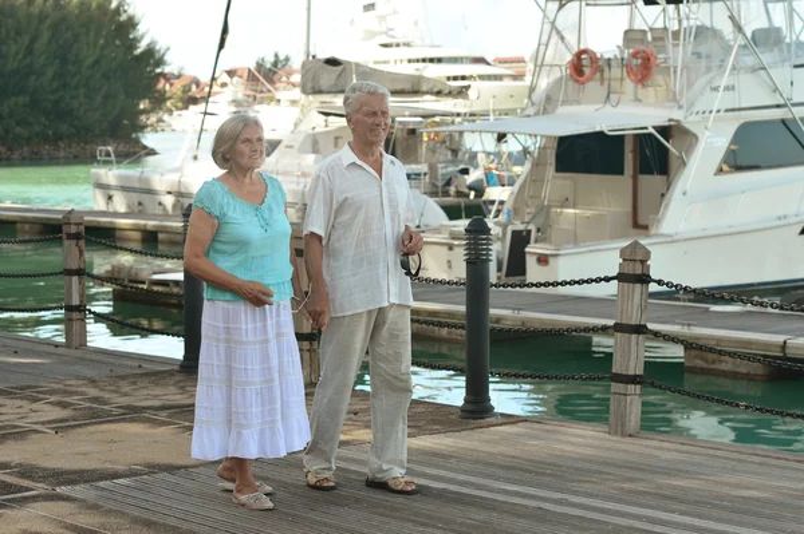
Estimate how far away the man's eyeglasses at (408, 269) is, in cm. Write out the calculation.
Edge pixels: (410, 255), (410, 277)
Physical size ≈ 10.4 cm
Apparent size = 277 - 255 = 22 px
Focal length ≈ 1910 px
Depth = focal length * physical size / apparent size = 1910 * 10.4 / 22 = 902.9 cm
